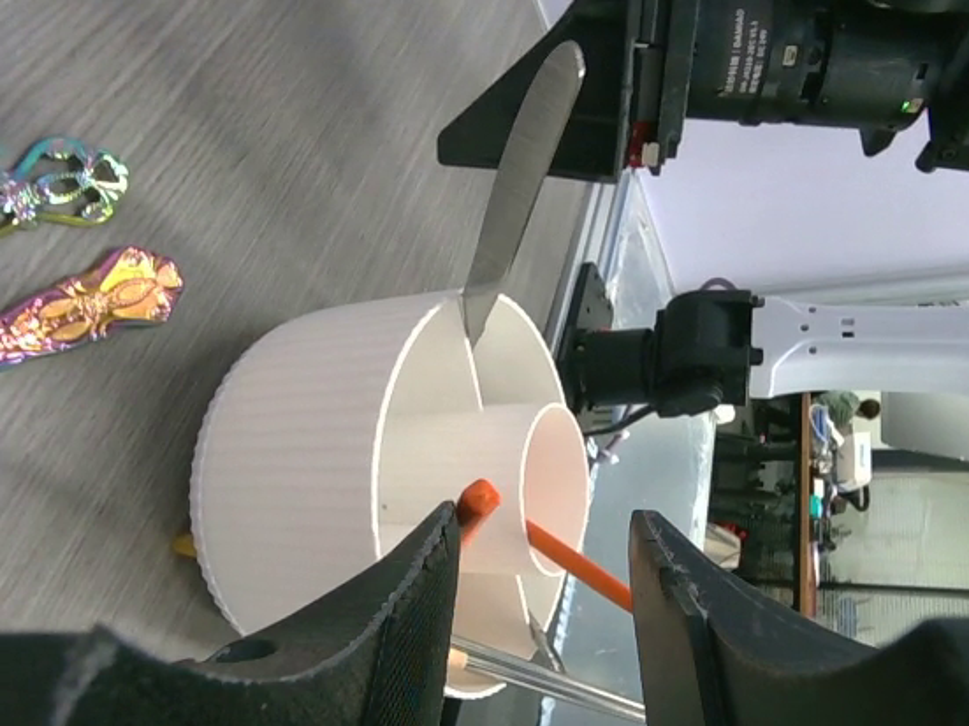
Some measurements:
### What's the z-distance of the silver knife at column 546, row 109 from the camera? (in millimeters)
The silver knife at column 546, row 109 sits about 157 millimeters away.

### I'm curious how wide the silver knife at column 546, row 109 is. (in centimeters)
I'd estimate 1.2 centimeters.

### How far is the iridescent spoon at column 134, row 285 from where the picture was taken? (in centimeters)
Roughly 22.3 centimeters from the viewpoint.

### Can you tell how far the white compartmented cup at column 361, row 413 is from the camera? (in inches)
Around 7.8 inches.

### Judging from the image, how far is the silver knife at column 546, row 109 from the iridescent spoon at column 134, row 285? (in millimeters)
Estimated: 153 millimeters.

